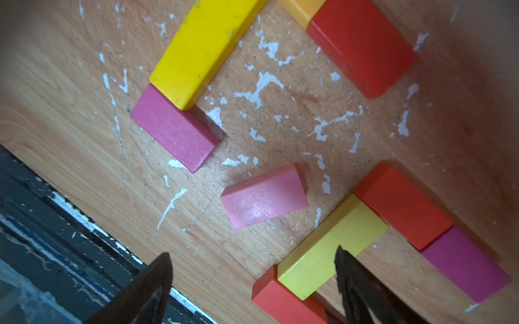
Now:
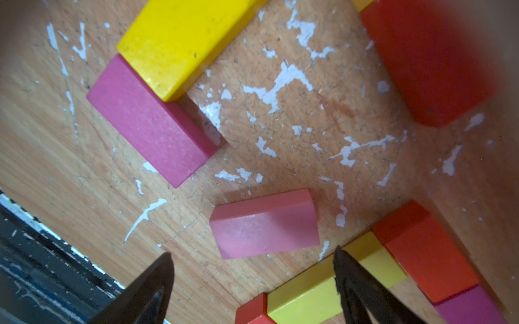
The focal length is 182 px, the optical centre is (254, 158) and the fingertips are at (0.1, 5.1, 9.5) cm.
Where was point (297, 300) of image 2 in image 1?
[301, 260]
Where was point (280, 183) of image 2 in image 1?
[272, 162]
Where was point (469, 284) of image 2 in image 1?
[446, 227]
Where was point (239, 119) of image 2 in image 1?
[235, 117]
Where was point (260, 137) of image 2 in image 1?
[252, 128]
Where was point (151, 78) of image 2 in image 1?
[172, 95]
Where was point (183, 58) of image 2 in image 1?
[191, 79]
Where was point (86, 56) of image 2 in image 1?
[128, 90]
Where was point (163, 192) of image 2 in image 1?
[184, 183]
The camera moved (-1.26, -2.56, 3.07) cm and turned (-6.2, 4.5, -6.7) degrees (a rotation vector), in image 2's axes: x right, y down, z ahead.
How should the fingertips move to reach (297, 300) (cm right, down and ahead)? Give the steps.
In image 1: (301, 260)
Lens distortion: small
Without the rotation = (301, 260) rotated by (6.2, -4.5, 6.7) degrees = (274, 238)
Disparity in y = 238 - 300 = -62 px
Pixels from centre = 238 - 158 = 80 px
Depth = (focal length × move down - pixels from centre × move ahead) / disparity = (182 × (-2.56) - 80 × 3.07) / (-62) = (-465.92 - 245.6) / (-62) = -711.52 / (-62) = 11.5 cm
Right of the camera ≈ 2.8 cm
Down from the camera ≈ 8.4 cm
Offset = (right, down, depth) - fingertips = (2.8, 8.4, 11.5) - (0.1, 5.1, 9.5) = (2.7, 3.3, 2.0) cm
Would the fingertips close on that exact spot? no
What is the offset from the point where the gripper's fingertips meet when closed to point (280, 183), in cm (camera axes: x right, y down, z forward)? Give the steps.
In image 1: (272, 162)
Lens distortion: small
Without the rotation = (272, 162) rotated by (6.2, -4.5, 6.7) degrees = (258, 144)
Disparity in y = 144 - 183 = -39 px
Pixels from centre = 144 - 158 = -14 px
Depth = (focal length × move down - pixels from centre × move ahead) / disparity = (182 × (-2.56) - (-14) × 3.07) / (-39) = (-465.92 - (-42.98)) / (-39) = -422.94 / (-39) = 10.8 cm
Right of the camera = (x - centre x) × depth / focal length = (280 - 254) × 10.8 / 182 = 1.5 cm
Down from the camera = (y - centre y) × depth / focal length = (183 - 158) × 10.8 / 182 = 1.5 cm
Offset = (right, down, depth) - fingertips = (1.5, 1.5, 10.8) - (0.1, 5.1, 9.5) = (1.4, -3.6, 1.3) cm
Would the fingertips close on that exact spot? no
